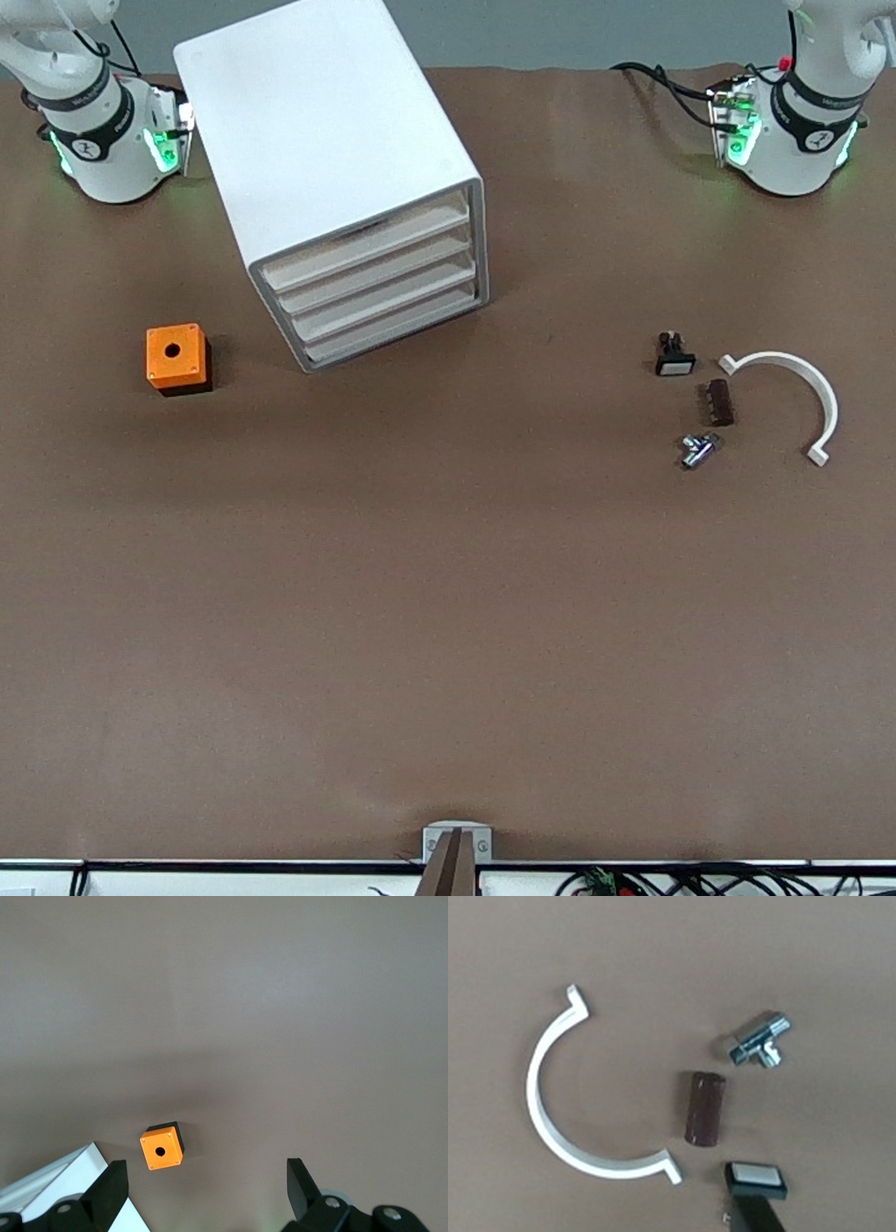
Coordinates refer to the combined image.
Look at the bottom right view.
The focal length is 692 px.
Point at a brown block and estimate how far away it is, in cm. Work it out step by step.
Location: (703, 1108)
Opposite edges: (700, 1145), (709, 1073)
Span in the image = sqrt((709 - 700)**2 + (1145 - 1073)**2) = 73 px
Physical span ~ 6.5 cm
Distance = focal length * physical span / span in the image = 692 * 6.5 / 73 = 61.6 cm
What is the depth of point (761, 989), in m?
0.607
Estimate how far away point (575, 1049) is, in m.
0.624
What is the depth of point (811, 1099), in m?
0.620
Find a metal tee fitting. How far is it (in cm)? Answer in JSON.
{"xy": [765, 1044], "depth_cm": 59.5}
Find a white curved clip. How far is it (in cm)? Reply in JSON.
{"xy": [543, 1124], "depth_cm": 61.4}
